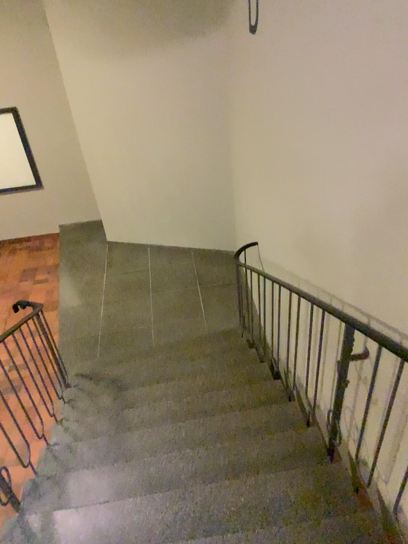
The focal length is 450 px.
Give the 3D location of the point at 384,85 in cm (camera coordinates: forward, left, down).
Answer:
(146, -59, -59)

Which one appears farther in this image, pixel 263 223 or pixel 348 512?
pixel 263 223

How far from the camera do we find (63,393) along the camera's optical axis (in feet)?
12.0

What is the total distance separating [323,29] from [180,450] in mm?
2199

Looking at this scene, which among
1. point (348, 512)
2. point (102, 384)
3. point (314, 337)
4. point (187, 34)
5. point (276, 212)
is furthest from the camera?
point (187, 34)

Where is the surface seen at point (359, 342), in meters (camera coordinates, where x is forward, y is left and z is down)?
(2.02, -0.70, 0.34)

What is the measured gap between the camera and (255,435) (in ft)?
8.50

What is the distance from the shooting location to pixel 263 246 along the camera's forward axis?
12.7ft

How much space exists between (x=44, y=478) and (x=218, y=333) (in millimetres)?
2440

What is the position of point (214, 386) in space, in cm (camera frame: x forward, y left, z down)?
(334, -9, 89)

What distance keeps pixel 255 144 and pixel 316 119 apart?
1.51 meters

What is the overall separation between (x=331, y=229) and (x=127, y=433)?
1.75 meters

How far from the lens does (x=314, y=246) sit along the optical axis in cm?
250

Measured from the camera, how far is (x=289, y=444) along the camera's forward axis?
246cm

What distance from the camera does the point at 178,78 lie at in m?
4.91

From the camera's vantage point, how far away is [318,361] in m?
2.50

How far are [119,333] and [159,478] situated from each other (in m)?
2.76

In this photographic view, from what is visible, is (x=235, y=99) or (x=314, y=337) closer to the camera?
(x=314, y=337)

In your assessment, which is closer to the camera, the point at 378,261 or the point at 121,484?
the point at 378,261

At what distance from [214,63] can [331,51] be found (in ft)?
9.74

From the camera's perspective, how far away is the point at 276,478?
217 centimetres

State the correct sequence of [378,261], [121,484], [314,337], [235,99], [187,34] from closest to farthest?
[378,261] → [121,484] → [314,337] → [235,99] → [187,34]

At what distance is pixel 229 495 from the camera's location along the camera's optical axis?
2.10 metres
